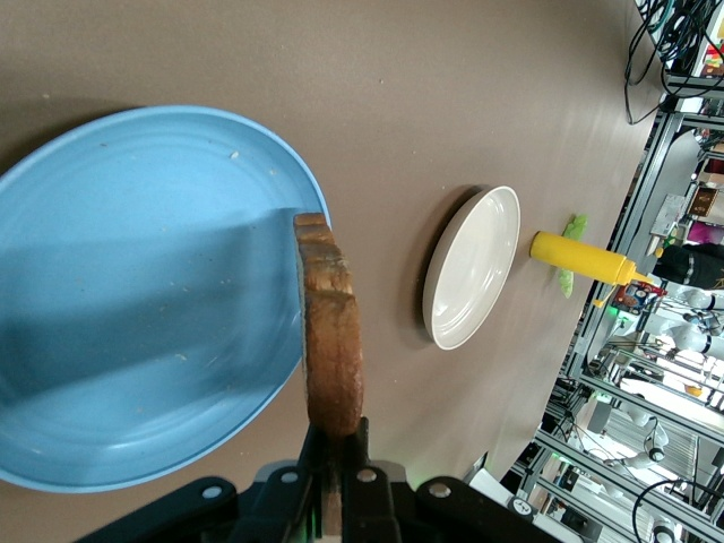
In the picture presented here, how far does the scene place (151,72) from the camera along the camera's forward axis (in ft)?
0.636

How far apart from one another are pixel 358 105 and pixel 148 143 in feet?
0.504

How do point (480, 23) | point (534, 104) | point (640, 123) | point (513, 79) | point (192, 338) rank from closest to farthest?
point (192, 338), point (480, 23), point (513, 79), point (534, 104), point (640, 123)

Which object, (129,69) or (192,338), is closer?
(129,69)

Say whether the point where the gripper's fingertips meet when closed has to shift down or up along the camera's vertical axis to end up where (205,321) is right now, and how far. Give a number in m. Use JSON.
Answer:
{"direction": "up", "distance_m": 0.036}

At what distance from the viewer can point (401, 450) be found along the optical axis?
0.597 meters

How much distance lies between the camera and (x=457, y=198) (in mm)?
463

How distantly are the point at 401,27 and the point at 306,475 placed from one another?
300 millimetres

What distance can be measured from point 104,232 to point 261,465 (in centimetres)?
24.4

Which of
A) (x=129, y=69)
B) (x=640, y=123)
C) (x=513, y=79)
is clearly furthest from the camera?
(x=640, y=123)

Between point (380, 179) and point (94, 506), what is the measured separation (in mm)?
287

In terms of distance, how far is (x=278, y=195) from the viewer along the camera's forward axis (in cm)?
25.6

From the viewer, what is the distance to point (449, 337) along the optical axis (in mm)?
535

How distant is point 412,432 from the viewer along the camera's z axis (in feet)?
1.998

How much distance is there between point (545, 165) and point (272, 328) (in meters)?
0.525

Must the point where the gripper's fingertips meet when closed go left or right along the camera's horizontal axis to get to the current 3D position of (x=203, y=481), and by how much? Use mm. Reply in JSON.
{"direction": "left", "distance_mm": 31}

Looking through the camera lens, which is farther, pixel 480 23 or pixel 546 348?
pixel 546 348

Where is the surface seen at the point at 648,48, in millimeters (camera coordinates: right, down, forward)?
(576, -466, 885)

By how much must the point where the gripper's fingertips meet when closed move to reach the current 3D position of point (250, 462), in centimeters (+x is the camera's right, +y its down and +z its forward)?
(-8.1, 8.5, 18.1)

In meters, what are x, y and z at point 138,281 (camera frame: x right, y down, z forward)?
(-0.110, 0.002, 0.212)

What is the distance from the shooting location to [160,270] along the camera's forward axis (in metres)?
0.218

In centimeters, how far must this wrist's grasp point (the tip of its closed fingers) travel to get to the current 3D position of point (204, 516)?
6.9

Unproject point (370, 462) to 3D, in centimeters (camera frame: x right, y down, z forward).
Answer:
(0.1, 5.7, 13.5)

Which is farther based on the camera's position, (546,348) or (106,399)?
(546,348)

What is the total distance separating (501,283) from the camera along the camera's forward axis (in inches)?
23.22

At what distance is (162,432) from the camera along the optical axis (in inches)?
9.78

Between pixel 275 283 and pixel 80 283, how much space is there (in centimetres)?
11.1
